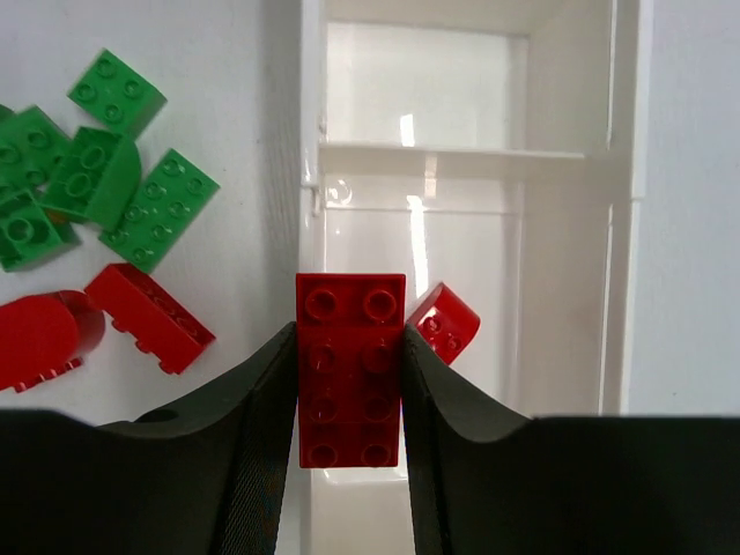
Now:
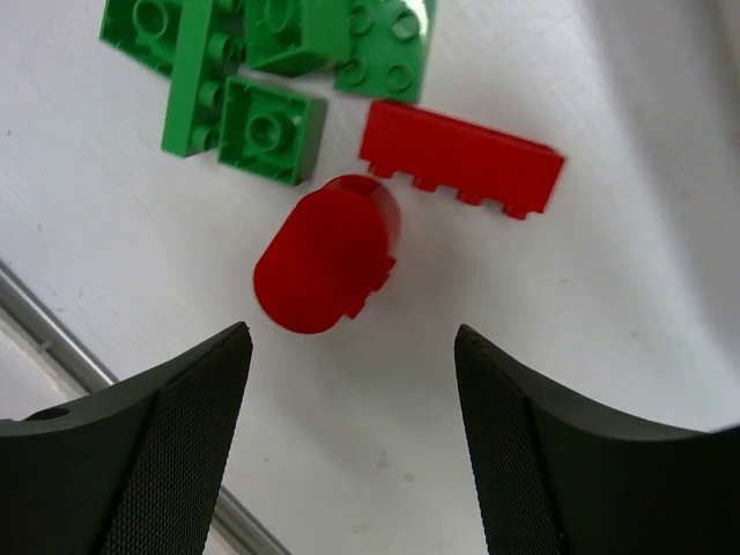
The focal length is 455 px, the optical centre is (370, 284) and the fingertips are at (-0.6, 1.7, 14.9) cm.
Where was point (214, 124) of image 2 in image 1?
out of view
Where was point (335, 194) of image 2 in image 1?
[53, 304]
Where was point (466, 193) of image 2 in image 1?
[141, 343]
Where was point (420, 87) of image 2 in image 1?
[152, 267]
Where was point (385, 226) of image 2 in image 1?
[76, 340]
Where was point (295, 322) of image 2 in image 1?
out of view
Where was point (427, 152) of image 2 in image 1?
[127, 308]
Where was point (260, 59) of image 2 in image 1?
[49, 204]
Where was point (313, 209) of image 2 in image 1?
[31, 305]
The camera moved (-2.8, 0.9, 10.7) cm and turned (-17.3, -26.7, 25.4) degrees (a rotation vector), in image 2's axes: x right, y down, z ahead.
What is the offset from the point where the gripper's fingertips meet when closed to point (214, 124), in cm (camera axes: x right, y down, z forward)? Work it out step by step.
Same point in image 1: out of view, so can't triangulate
Estimated depth ≈ 17.1 cm
Right of the camera = (x - centre x) × depth / focal length = (214 - 370) × 17.1 / 455 = -5.9 cm
Down from the camera = (y - centre y) × depth / focal length = (124 - 284) × 17.1 / 455 = -6.0 cm
From the fingertips = (right, down, depth) - fingertips = (-5.9, -6.0, 17.1) - (-0.6, 1.7, 14.9) = (-5.3, -7.7, 2.2) cm
Between the fingers? no
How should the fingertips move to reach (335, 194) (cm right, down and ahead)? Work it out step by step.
Same point in image 1: (53, 304)
Lens distortion: small
Corrected for the turn = (53, 304) rotated by (17.3, 26.7, -25.4) degrees = (304, 246)
Parallax in y = 246 - 194 = 52 px
Pixels from centre = 246 - 284 = -38 px
Depth = (focal length × move down - pixels from centre × move ahead) / parallax = (455 × 0.9 - (-38) × 10.7) / 52 = (409.5 - (-406.6)) / 52 = 816.1 / 52 = 15.7 cm
Right of the camera = (x - centre x) × depth / focal length = (335 - 370) × 15.7 / 455 = -1.2 cm
Down from the camera = (y - centre y) × depth / focal length = (194 - 284) × 15.7 / 455 = -3.1 cm
From the fingertips = (right, down, depth) - fingertips = (-1.2, -3.1, 15.7) - (-0.6, 1.7, 14.9) = (-0.6, -4.8, 0.8) cm
Between the fingers? no
